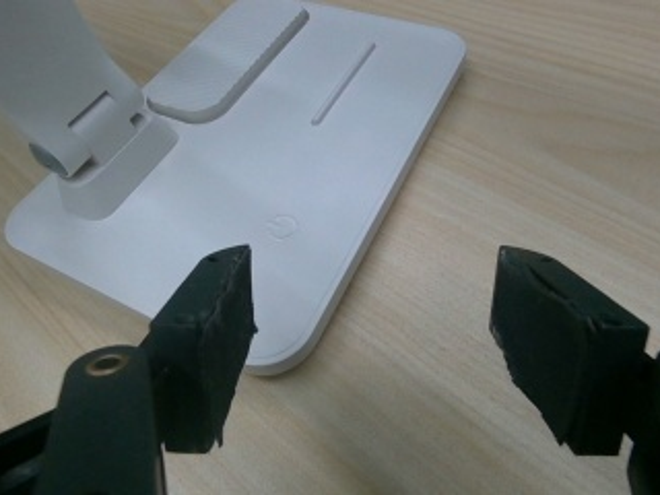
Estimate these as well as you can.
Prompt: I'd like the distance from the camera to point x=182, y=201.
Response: 16.5 centimetres

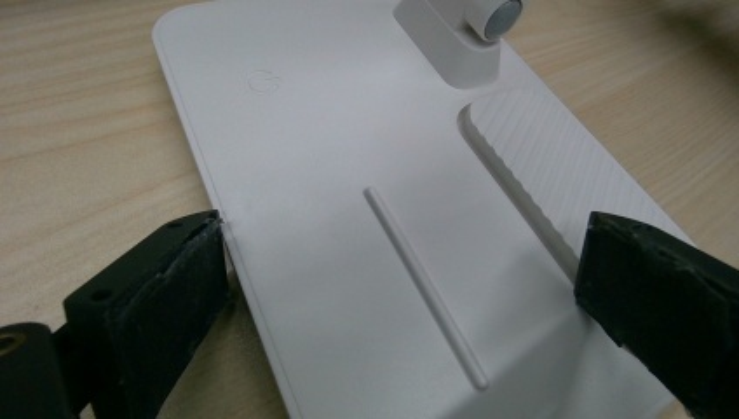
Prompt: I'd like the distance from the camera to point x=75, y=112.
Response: 11.6 centimetres

